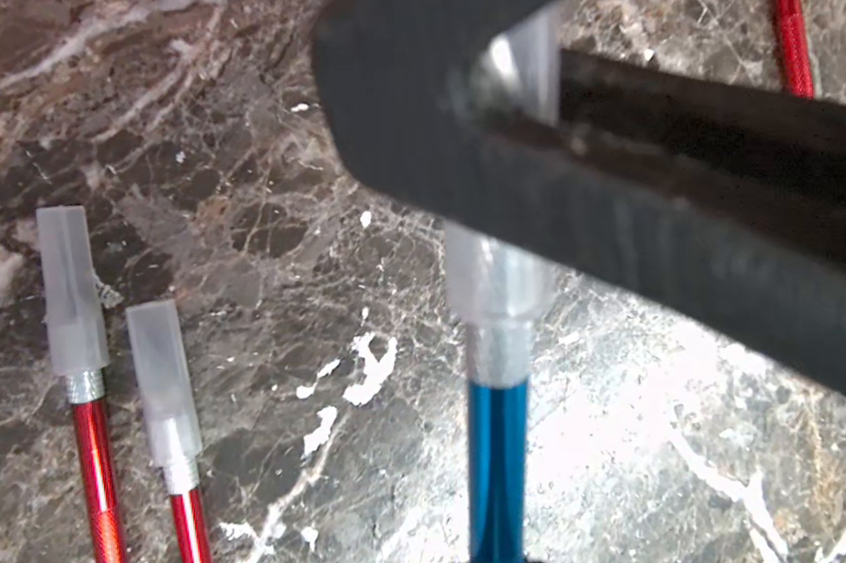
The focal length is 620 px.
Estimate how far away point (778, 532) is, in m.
0.211
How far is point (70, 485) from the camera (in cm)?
17.0
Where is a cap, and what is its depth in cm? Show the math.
Position in the image: (156, 335)
Edges: (148, 303), (184, 491)
Size in the image = sqrt((184 - 148)^2 + (491 - 303)^2) = 191 px
Physical size: about 4.9 cm
Depth = focal length * physical size / size in the image = 620 * 4.9 / 191 = 15.9 cm
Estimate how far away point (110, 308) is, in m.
0.168
